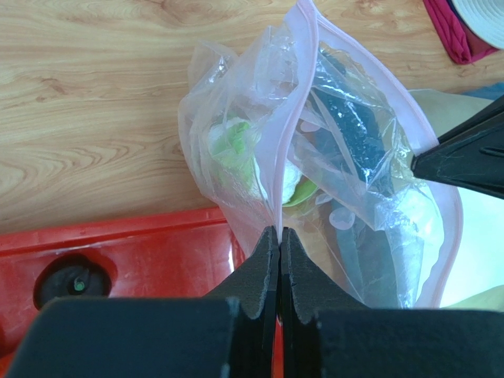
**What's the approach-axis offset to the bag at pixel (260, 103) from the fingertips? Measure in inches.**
2.2 in

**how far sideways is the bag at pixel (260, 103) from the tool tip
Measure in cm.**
Left by 1.0 cm

